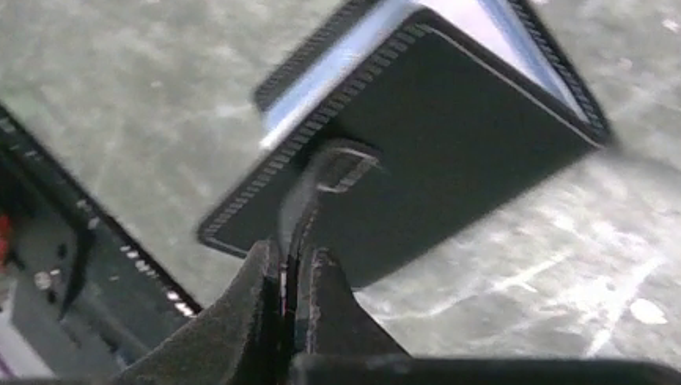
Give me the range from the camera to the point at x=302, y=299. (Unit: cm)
11.1 centimeters.
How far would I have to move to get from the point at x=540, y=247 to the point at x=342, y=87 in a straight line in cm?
9.0 centimeters.
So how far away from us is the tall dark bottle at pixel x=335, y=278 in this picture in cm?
Tall dark bottle not visible.
